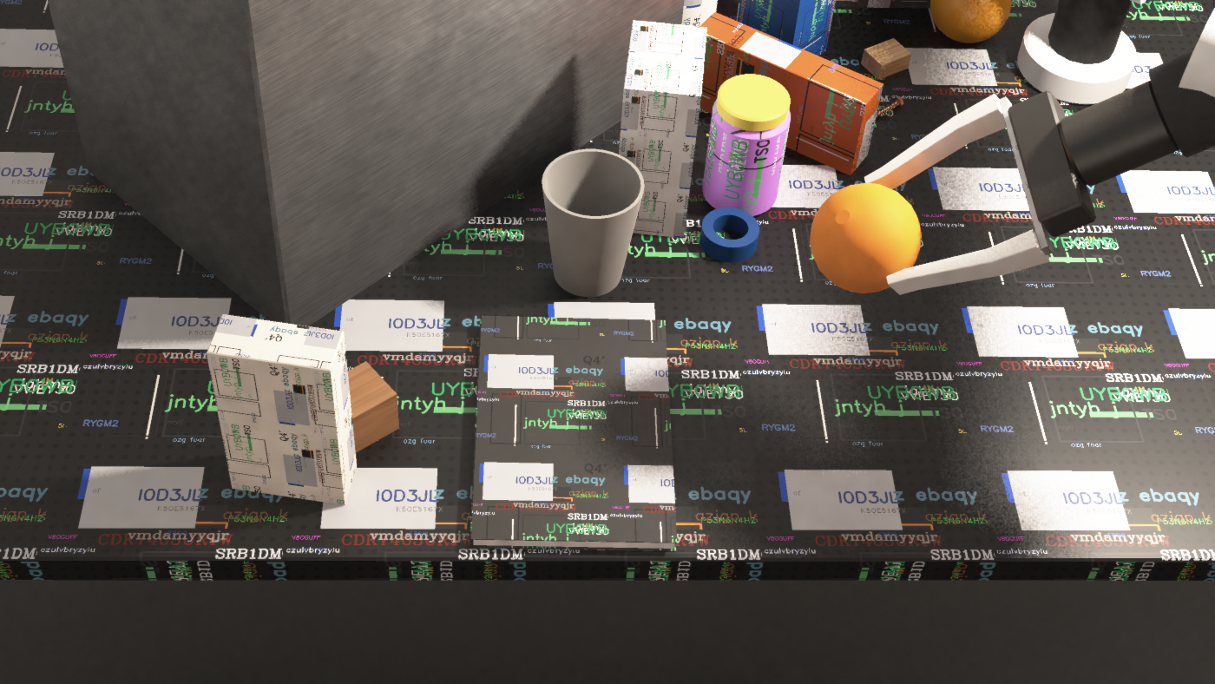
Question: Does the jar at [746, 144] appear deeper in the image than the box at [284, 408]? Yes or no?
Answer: yes

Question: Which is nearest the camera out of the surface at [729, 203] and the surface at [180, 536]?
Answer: the surface at [180, 536]

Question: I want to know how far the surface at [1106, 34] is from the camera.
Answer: about 1.63 metres

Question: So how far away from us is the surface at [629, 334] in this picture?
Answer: about 1.41 metres

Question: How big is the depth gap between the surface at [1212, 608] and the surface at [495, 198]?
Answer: about 0.65 metres

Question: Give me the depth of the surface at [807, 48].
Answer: about 1.67 metres

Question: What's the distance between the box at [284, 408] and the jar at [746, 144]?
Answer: about 0.49 metres

